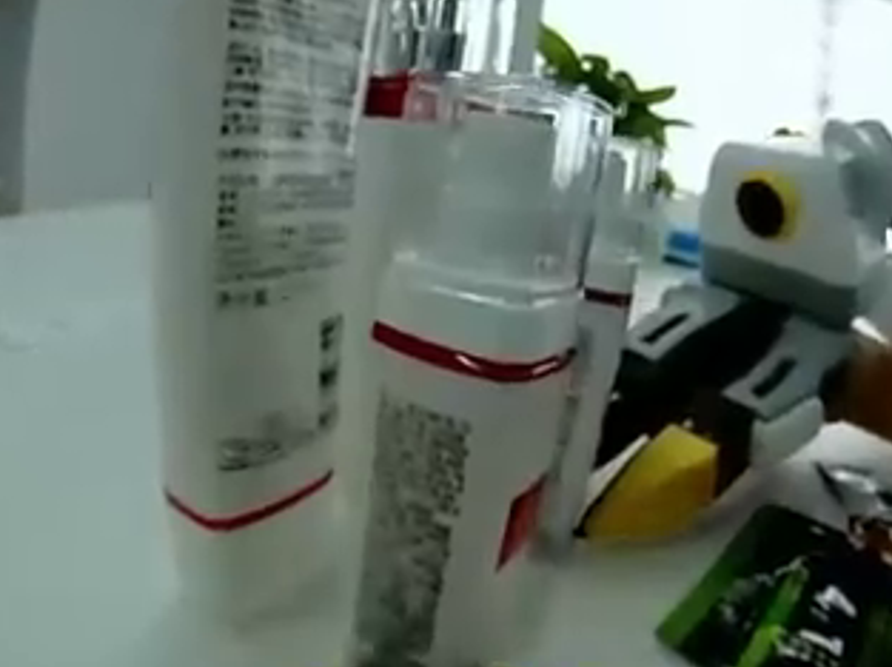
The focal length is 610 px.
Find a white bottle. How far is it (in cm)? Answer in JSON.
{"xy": [477, 300], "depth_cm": 8.1}
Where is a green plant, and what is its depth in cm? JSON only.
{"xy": [574, 66], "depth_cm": 89.4}
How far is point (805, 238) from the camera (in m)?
0.19
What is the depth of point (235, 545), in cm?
12.6
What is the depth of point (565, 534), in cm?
17.8
